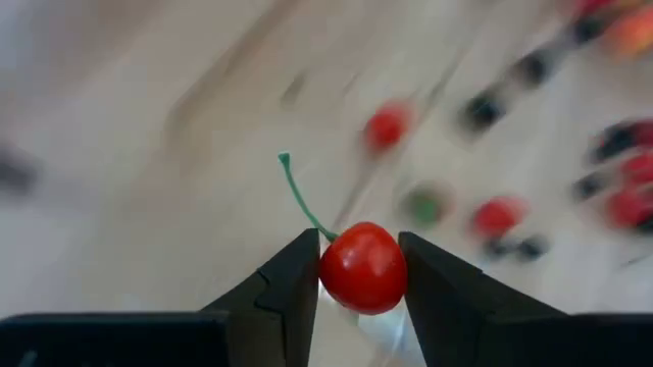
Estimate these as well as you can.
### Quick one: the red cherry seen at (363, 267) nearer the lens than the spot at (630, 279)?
Yes.

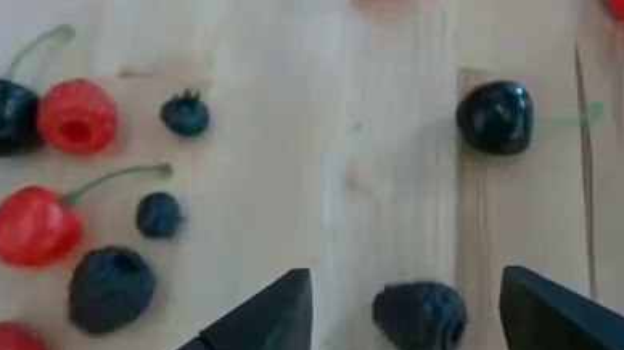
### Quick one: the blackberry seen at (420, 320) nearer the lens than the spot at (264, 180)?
Yes.

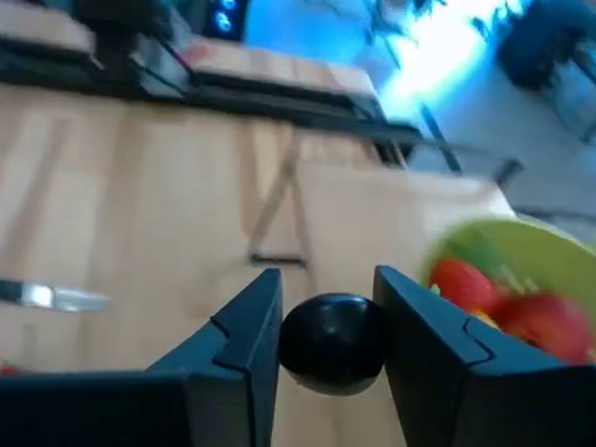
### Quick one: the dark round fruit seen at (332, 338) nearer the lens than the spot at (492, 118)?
Yes.

